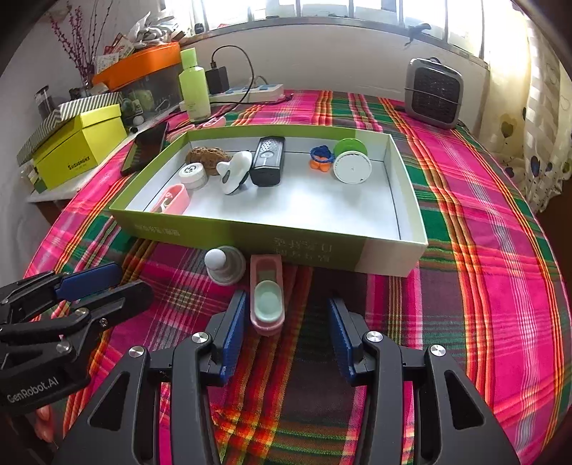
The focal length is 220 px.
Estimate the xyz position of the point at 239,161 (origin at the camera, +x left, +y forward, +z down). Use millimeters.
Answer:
(38, 180, -68)

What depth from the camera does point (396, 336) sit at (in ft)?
0.35

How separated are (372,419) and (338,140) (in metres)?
0.23

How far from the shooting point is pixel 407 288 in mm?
125

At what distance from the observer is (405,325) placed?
0.363 feet

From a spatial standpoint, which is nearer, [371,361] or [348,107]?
[371,361]

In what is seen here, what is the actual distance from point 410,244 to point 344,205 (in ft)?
0.26

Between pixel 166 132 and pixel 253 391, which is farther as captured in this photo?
pixel 166 132

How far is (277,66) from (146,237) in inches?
23.03

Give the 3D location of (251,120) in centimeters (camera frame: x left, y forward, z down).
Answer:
(5.3, 31.7, -19.3)

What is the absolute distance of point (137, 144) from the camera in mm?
304

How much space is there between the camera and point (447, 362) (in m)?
0.05

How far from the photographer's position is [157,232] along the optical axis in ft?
0.49

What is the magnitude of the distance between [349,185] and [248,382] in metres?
0.17

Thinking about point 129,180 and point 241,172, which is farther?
point 129,180

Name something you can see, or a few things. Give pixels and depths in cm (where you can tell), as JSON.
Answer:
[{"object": "pink case", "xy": [268, 295], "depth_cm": 11.3}, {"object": "plaid tablecloth", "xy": [483, 286]}, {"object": "green tray", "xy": [250, 238], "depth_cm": 12.9}]

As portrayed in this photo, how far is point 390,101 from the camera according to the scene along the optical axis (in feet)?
1.31

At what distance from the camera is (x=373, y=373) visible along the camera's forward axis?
0.201 feet
